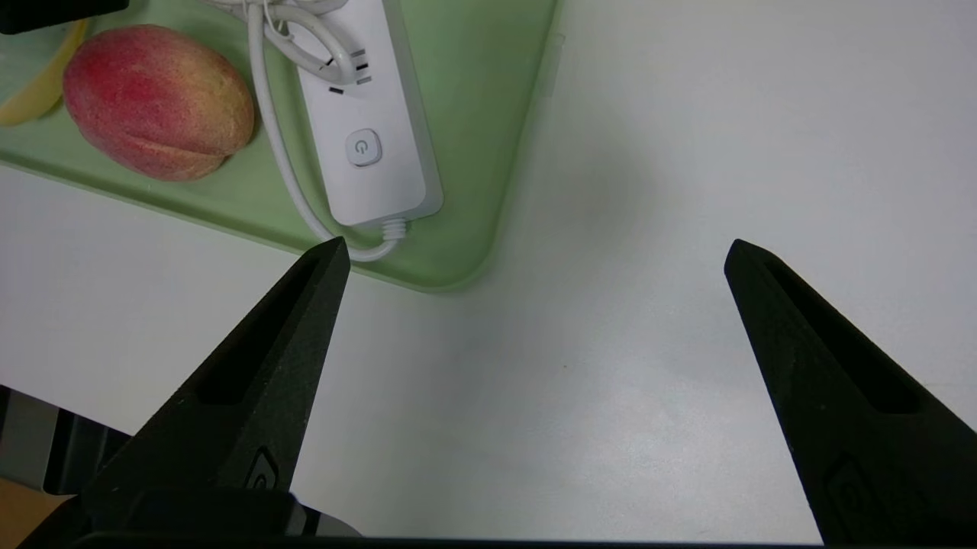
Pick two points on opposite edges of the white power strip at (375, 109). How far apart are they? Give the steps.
Real size ≈ 5.3 cm
Endpoints: (311, 124), (421, 100)
Size in pixels = √((421 − 311)² + (124 − 100)²) = 113 px
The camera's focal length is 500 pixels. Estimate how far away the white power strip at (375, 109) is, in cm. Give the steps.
Depth = focal length × real size / size in pixels = 500 × 5.3 / 113 = 23.5 cm
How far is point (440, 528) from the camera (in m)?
0.268
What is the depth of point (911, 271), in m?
0.219
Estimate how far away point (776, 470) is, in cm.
23.4
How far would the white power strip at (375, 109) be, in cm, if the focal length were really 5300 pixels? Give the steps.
Depth = focal length × real size / size in pixels = 5300 × 5.3 / 113 = 248.6 cm
